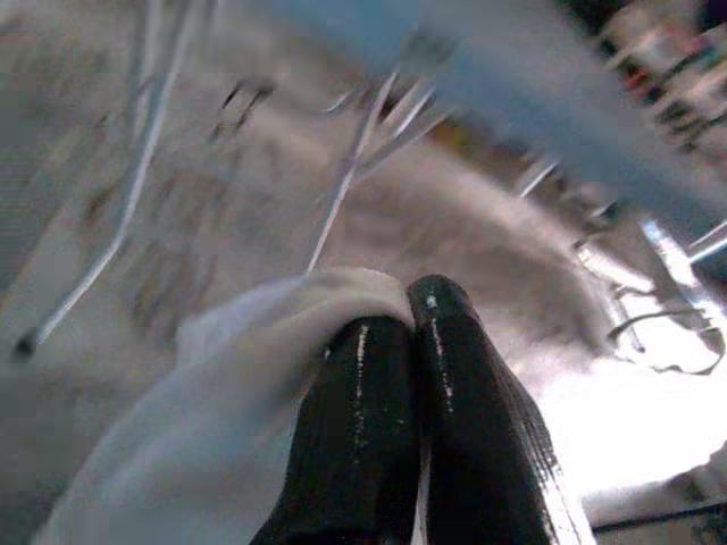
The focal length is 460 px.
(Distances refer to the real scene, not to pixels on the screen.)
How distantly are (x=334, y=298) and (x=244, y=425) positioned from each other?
28 millimetres

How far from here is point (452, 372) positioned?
65 millimetres

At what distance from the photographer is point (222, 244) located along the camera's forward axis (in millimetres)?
999

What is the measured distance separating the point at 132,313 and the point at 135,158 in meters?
0.285

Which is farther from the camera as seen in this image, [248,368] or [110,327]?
[110,327]

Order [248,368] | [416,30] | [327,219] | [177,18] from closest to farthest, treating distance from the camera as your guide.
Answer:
[248,368], [416,30], [177,18], [327,219]

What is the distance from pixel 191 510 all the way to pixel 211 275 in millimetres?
903

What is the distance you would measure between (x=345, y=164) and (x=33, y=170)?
24.07 inches

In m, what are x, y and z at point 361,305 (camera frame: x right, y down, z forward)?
(0.000, 0.006, 0.076)

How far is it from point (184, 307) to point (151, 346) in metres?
0.096

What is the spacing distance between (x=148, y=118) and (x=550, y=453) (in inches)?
29.47

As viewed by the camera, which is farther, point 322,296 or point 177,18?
point 177,18

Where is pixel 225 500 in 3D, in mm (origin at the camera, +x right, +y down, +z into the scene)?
(-25, 41, 82)

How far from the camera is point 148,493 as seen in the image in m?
0.086

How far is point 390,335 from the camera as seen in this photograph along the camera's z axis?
71 millimetres

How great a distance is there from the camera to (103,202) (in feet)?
3.004

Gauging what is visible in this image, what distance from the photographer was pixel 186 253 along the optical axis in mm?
941

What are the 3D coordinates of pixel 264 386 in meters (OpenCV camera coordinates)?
(-0.017, 0.020, 0.079)

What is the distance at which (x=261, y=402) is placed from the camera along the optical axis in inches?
3.12

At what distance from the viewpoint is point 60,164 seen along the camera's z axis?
0.918 m

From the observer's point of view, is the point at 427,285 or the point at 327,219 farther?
the point at 327,219

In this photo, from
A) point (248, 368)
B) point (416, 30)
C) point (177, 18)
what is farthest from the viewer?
point (177, 18)

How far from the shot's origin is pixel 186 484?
83 millimetres
